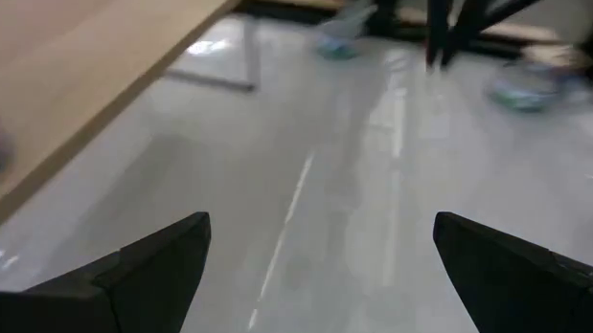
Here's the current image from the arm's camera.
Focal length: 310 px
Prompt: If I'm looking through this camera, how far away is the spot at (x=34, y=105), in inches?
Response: Close to 7.5 inches.

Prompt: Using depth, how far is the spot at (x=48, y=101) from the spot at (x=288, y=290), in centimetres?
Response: Roughly 22.4 centimetres in a straight line.

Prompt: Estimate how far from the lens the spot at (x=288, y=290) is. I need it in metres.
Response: Maybe 0.269 metres.

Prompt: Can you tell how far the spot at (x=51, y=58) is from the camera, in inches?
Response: Estimated at 8.9 inches.

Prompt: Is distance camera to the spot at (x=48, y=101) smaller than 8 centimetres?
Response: no

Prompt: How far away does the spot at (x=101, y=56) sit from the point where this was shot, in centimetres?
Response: 23.1 centimetres from the camera.

